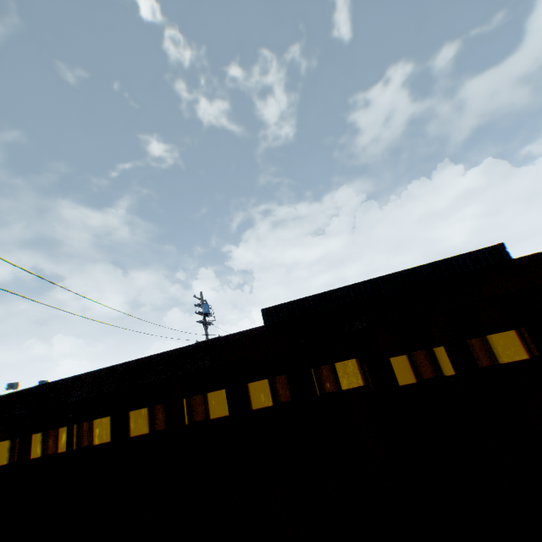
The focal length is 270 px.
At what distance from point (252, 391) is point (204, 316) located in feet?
65.2

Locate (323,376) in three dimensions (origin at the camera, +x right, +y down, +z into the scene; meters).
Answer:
(0.34, 0.67, 1.72)

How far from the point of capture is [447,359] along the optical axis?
5.16 ft

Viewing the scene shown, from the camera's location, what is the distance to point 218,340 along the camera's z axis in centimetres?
191

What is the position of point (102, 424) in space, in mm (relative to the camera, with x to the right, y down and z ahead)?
(-1205, 1102, 1942)

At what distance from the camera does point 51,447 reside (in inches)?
78.9

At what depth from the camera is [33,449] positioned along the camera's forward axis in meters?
2.01

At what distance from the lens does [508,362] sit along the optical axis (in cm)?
150

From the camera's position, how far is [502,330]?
155cm

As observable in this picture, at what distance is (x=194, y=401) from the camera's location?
6.10 feet

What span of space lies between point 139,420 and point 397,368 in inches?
69.2

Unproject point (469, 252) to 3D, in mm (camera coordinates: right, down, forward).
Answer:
(9647, -884, 13164)

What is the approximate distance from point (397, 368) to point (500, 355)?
55 cm

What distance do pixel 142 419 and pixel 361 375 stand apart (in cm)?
151

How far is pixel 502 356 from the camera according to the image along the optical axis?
1517 mm

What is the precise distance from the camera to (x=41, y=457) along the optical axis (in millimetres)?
1983
